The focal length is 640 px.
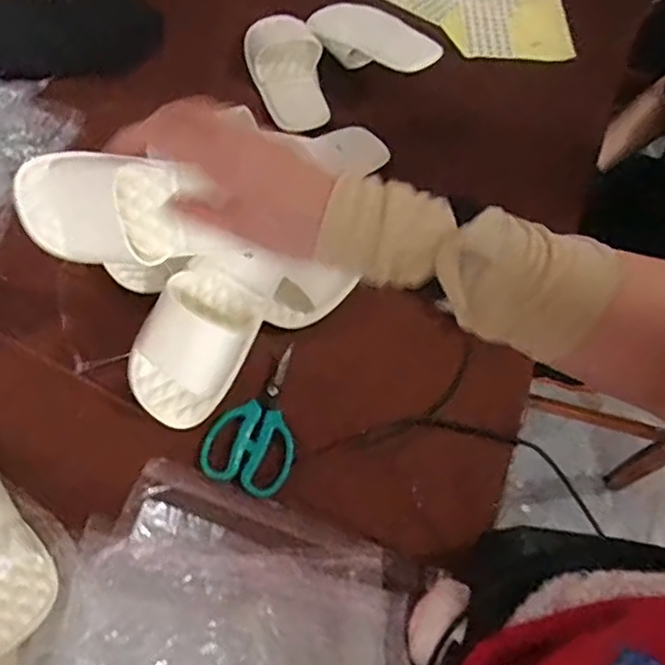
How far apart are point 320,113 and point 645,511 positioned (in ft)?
3.572

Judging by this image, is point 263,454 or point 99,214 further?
point 263,454

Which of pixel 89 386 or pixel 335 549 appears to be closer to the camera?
pixel 335 549

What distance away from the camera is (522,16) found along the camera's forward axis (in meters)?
0.986

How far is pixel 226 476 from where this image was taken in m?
0.604

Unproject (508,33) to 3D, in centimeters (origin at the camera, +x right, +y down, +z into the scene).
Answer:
(26.2, -45.1, 98.0)

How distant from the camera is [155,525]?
55.6cm

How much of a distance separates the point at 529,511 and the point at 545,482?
0.070m

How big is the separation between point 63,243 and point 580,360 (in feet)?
1.518

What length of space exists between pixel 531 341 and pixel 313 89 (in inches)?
23.38

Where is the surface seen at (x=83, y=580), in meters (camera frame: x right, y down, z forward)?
(-0.210, 0.208, 0.530)

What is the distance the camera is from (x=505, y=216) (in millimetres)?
354

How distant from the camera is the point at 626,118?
3.565 feet

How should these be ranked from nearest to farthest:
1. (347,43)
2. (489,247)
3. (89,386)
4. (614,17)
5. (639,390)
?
1. (489,247)
2. (639,390)
3. (89,386)
4. (347,43)
5. (614,17)

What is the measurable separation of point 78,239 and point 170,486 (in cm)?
24.4

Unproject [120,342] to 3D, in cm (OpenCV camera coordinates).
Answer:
(-23.1, 1.1, 67.7)

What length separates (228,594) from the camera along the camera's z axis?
1.778ft

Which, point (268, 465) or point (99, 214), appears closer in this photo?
point (99, 214)

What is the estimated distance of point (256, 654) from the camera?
527mm

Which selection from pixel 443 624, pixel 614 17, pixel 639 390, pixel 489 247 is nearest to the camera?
pixel 489 247

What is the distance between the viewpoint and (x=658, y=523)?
4.601ft

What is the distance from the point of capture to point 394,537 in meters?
0.607

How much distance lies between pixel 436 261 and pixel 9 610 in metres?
0.442
